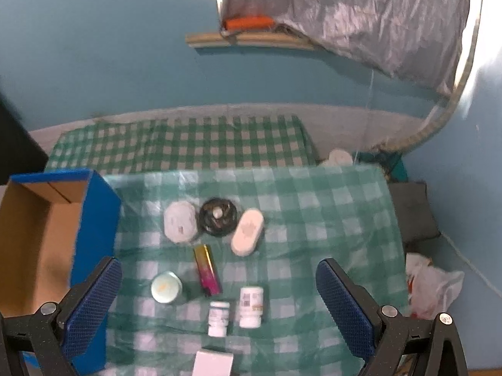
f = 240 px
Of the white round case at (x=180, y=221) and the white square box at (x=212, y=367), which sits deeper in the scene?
the white round case
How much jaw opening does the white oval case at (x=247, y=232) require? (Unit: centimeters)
3.6 centimeters
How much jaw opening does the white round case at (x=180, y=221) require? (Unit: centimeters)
5.1 centimeters
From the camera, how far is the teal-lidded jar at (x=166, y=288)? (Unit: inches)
10.7 inches
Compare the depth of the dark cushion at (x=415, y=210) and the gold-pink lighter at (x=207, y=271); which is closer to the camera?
the gold-pink lighter
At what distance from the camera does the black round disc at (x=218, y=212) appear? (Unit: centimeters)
35.5 centimeters
